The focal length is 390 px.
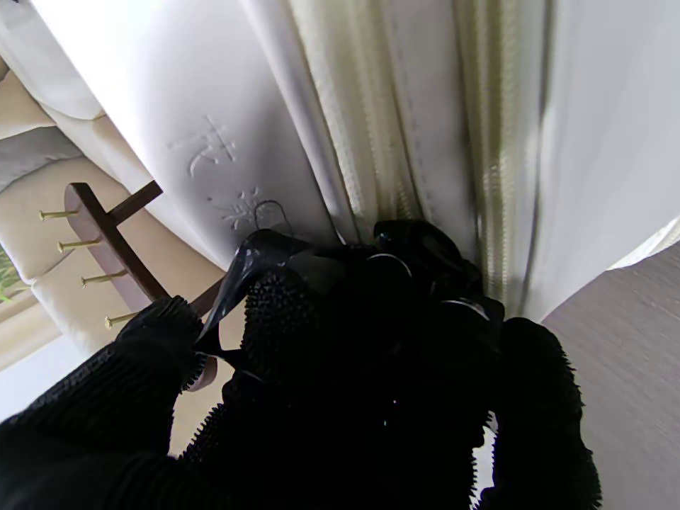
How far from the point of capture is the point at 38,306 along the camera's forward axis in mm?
513

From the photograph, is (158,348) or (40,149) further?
(40,149)

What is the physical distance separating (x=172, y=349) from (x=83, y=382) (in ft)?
0.076

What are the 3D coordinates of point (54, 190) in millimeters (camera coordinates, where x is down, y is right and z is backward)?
(-112, -492, -619)

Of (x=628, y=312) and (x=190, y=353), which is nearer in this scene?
(x=190, y=353)

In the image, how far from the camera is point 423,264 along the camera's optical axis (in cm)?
11.6

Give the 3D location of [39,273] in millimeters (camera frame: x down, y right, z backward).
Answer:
(27, -458, -540)

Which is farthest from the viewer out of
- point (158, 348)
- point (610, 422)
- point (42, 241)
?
point (42, 241)

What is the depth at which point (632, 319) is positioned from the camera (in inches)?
6.78

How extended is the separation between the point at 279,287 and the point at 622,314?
15.4cm

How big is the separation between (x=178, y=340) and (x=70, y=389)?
29 millimetres

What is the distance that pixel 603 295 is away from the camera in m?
0.175

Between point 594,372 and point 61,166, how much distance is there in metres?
0.800

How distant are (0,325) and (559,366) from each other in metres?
0.667

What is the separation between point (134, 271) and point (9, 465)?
0.852 feet

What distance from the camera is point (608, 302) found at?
176mm

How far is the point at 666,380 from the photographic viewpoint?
17.9 centimetres

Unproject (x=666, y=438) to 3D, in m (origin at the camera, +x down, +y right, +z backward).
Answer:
(0.091, 0.161, -0.204)

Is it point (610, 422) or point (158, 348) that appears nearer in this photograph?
point (158, 348)

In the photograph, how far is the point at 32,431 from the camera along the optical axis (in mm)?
71

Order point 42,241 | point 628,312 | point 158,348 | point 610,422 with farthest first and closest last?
point 42,241, point 610,422, point 628,312, point 158,348

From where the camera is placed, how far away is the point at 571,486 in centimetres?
9.9

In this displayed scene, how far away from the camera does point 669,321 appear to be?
15.9 cm
